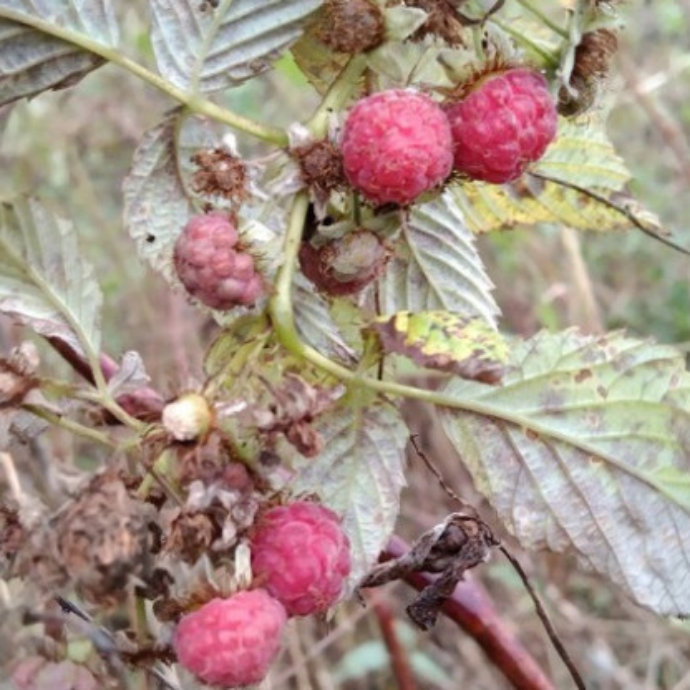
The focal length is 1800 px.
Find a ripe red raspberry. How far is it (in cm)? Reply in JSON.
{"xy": [301, 556], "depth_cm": 24.3}
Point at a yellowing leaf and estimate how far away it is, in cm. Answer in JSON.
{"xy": [558, 188], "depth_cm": 34.5}
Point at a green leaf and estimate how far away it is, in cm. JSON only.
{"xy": [637, 481], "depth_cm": 27.6}
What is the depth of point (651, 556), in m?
0.273
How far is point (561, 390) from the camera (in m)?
0.283
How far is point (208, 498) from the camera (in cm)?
23.3
